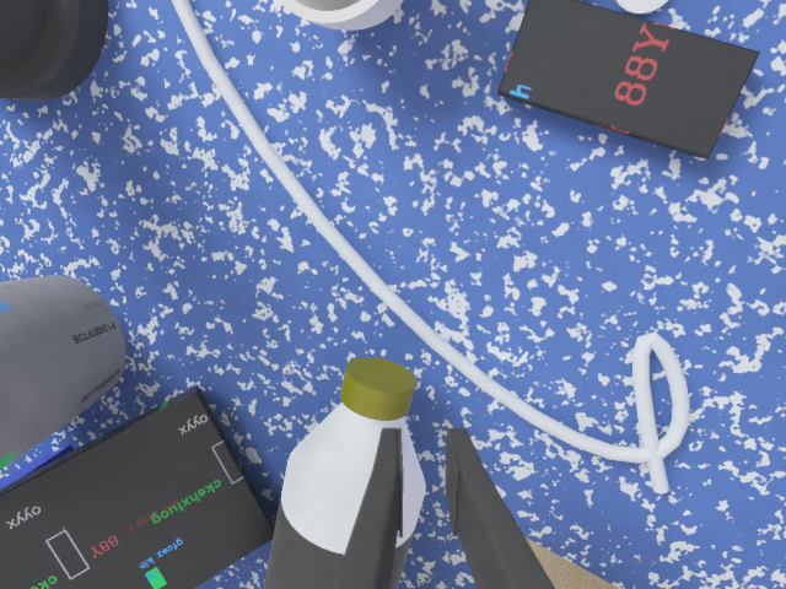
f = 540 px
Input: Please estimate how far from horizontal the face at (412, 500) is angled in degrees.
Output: 71°
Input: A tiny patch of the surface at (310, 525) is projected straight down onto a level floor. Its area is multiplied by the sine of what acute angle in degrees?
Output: 72°
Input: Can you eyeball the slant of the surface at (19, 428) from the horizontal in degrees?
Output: 89°
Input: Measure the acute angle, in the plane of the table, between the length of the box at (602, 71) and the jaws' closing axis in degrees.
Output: 17°
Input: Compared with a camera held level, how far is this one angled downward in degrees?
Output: 70°
